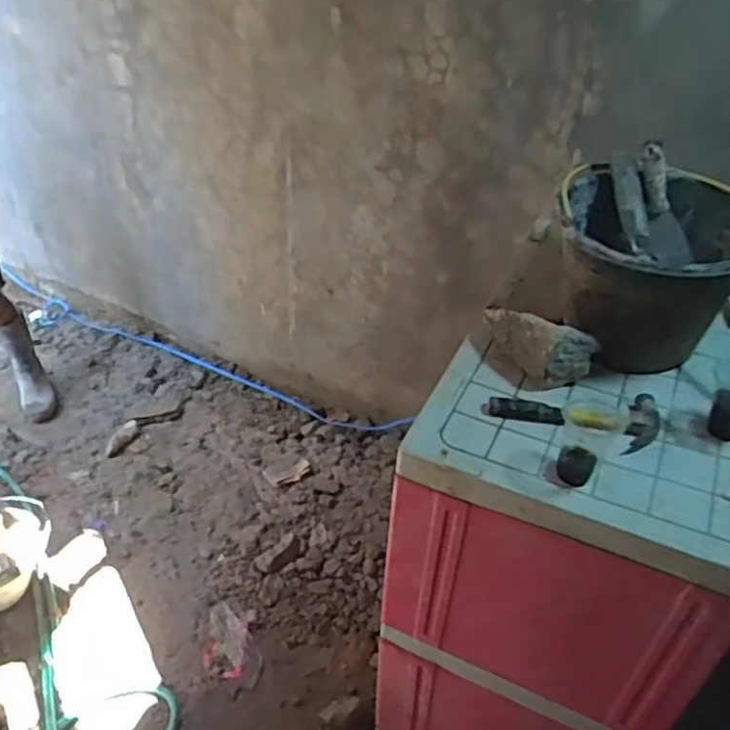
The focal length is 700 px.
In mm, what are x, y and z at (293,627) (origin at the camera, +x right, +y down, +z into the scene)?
(-174, 638, 1659)

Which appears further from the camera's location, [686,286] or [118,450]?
[118,450]

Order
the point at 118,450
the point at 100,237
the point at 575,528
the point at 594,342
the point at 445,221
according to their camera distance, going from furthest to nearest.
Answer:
the point at 100,237, the point at 118,450, the point at 445,221, the point at 594,342, the point at 575,528

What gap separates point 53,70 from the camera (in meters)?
2.129

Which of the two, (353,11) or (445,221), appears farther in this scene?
(445,221)

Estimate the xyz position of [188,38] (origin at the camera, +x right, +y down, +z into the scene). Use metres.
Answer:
(-0.429, -0.789, 1.754)

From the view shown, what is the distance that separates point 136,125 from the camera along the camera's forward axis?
6.736ft

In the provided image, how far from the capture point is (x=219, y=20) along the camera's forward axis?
1683 mm

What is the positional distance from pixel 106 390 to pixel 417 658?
1.635 meters

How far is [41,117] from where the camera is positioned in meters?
2.260

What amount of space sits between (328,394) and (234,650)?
84.6 centimetres

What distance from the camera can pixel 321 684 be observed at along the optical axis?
1.557 meters

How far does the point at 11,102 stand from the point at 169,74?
0.771 meters

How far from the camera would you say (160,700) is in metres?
1.488

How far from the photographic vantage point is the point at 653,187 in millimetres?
1063

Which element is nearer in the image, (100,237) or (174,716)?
(174,716)

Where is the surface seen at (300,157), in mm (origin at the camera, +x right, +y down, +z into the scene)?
(-158, -506, 1762)

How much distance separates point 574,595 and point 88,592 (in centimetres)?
126.1

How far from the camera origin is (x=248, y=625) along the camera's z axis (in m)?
1.641

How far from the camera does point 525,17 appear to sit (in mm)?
1330

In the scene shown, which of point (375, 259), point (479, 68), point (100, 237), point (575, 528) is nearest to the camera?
point (575, 528)

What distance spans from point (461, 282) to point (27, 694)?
1349 mm

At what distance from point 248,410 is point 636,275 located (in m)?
1.558
